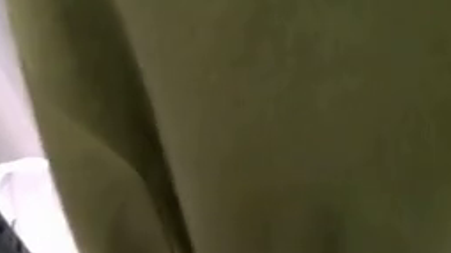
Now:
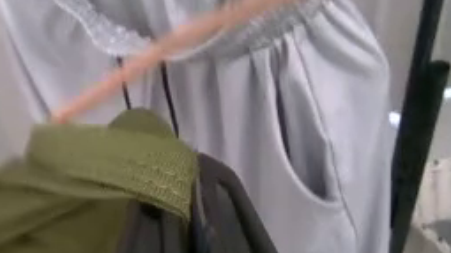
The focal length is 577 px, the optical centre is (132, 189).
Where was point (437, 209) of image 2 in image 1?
out of view
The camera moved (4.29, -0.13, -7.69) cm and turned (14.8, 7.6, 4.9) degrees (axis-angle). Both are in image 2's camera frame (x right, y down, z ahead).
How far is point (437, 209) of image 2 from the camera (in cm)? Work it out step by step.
Match in image 1: out of view, so can't triangulate
Depth ~ 105.0 cm
